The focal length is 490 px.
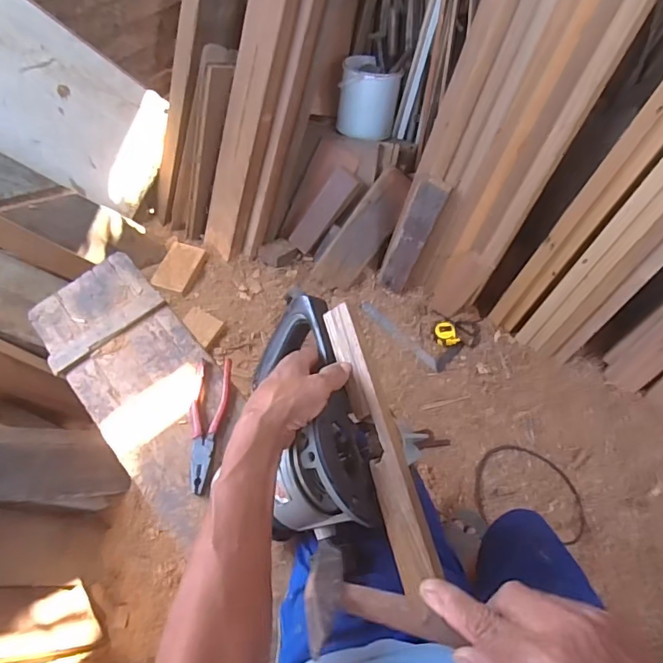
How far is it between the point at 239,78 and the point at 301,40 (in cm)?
19.1

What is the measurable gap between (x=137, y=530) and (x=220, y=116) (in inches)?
41.42

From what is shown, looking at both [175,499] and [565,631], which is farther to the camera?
[175,499]

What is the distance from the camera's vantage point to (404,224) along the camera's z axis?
1.317m

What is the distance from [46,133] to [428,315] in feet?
3.719

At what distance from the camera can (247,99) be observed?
1249 mm

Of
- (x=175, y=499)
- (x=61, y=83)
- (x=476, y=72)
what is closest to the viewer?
(x=175, y=499)

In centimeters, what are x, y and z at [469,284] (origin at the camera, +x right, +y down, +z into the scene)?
(37.2, -12.7, 131.3)

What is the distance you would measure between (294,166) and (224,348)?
1.850 ft

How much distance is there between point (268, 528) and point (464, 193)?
103.8 centimetres

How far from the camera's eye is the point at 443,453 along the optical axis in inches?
49.43

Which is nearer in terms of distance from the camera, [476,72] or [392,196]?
[476,72]

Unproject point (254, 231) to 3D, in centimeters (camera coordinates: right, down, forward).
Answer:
(-22.5, -29.5, 143.7)

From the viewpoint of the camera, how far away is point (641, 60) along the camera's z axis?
4.123 feet

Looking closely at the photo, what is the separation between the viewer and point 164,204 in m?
1.578

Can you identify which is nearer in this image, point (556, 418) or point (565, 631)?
point (565, 631)

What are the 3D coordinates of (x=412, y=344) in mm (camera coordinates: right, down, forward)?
(236, 38, 1419)

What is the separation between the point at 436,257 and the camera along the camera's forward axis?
1.377 m

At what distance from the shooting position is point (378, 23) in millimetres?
1402

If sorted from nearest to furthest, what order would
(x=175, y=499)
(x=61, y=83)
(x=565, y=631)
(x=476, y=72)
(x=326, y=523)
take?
(x=565, y=631) < (x=326, y=523) < (x=175, y=499) < (x=476, y=72) < (x=61, y=83)

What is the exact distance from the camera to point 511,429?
129.6 centimetres

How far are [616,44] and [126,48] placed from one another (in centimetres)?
123.8

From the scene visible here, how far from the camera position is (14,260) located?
115.4 cm
